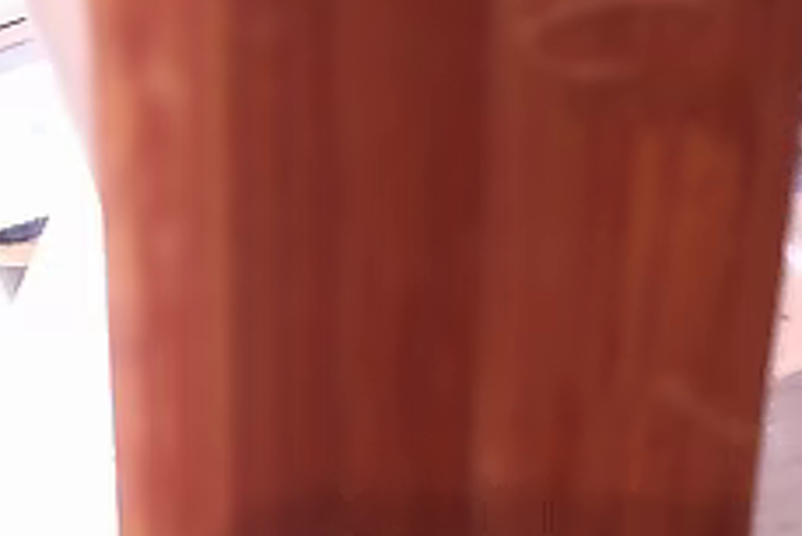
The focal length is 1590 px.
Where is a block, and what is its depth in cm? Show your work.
Pixel: (439, 362)
Edge pixels: (120, 500), (754, 500)
Size in the image = 754 - 120 = 634 px
True size ≈ 3.6 cm
Depth = focal length * true size / size in the image = 1590 * 3.6 / 634 = 9.0 cm
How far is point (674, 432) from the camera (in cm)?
8.9
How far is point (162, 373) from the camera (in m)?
0.087
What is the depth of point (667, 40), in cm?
8.1
